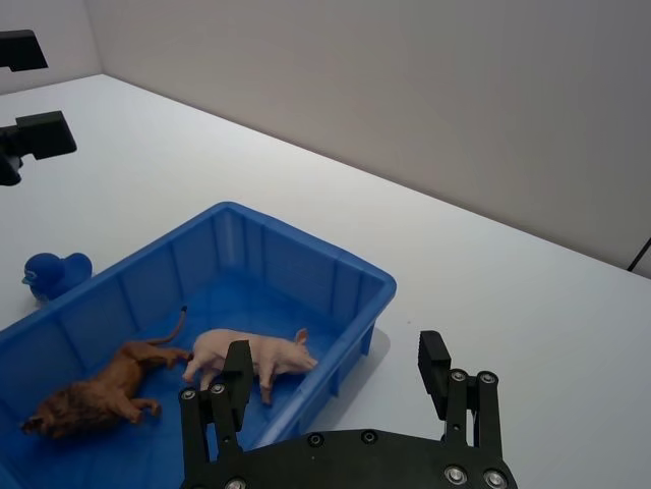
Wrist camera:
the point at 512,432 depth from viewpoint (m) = 0.29
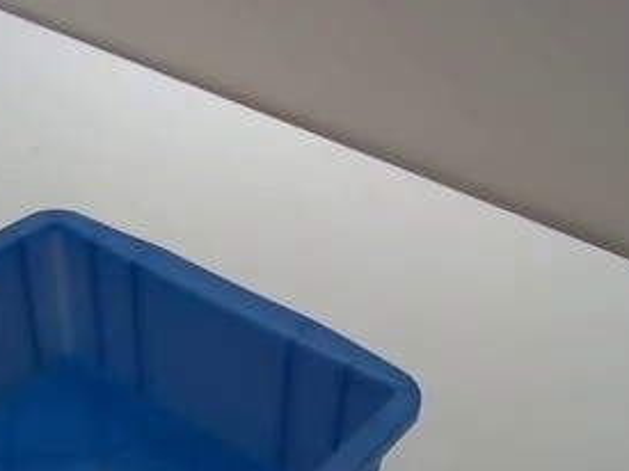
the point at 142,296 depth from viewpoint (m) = 0.35
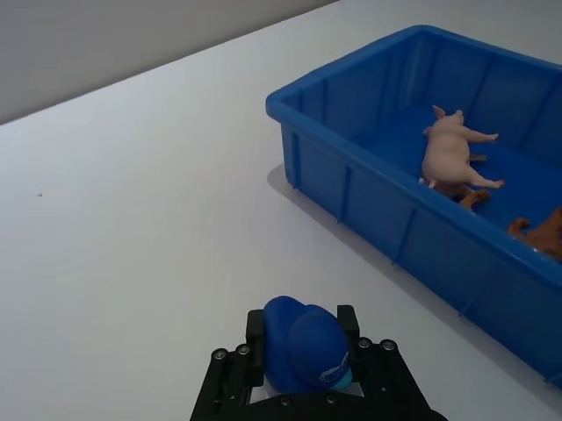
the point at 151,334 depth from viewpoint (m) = 0.18
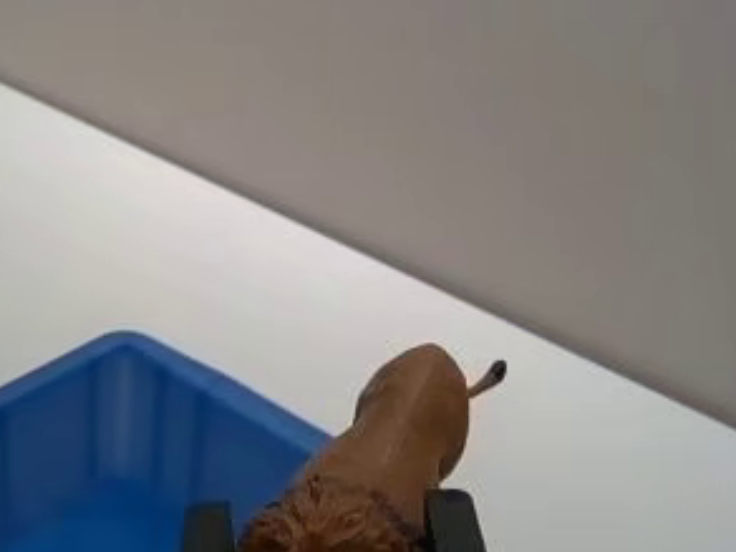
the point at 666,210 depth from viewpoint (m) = 0.55
